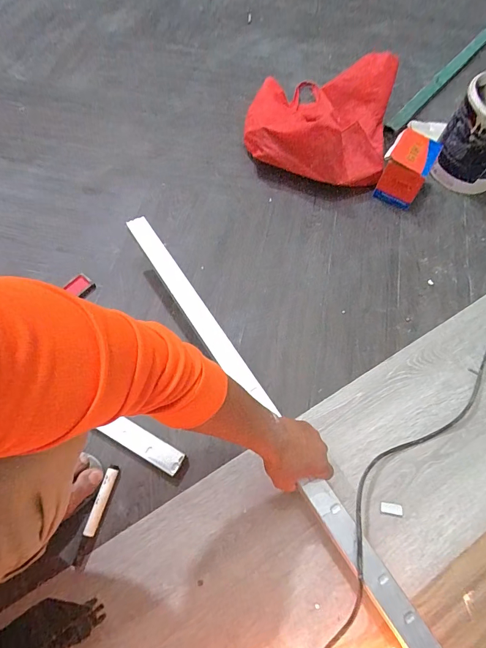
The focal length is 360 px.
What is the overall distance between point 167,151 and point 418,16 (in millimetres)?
942

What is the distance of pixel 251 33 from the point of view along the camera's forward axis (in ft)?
3.721

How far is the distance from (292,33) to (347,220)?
0.724m

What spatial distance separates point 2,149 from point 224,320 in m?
0.752

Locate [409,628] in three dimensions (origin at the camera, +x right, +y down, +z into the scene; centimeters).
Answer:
(21.6, 39.4, 46.9)

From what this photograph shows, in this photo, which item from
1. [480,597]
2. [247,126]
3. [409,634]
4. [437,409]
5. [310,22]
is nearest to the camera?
[409,634]

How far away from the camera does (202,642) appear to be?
50.5 centimetres

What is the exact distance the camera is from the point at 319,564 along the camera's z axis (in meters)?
0.548

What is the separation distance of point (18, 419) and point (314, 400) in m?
0.523

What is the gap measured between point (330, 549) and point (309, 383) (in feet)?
0.867

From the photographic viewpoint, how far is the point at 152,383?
32.3 centimetres

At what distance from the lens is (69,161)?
92.5 cm

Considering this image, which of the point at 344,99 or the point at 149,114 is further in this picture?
the point at 149,114

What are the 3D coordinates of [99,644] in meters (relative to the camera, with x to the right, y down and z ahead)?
(-0.197, 0.440, 0.496)

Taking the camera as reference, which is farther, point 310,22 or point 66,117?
point 310,22

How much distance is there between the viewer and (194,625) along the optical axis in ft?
1.683

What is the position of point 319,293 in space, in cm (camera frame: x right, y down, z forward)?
(16.0, -6.3, 75.2)

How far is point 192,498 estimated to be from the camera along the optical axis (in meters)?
0.586

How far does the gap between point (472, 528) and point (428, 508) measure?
0.068 metres

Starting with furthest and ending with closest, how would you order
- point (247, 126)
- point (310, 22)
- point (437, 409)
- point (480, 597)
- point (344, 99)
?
point (310, 22) > point (247, 126) > point (344, 99) > point (437, 409) > point (480, 597)

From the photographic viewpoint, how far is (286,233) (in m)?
0.817

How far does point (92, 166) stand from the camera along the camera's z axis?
3.026 feet

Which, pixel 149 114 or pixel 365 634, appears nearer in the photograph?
pixel 365 634
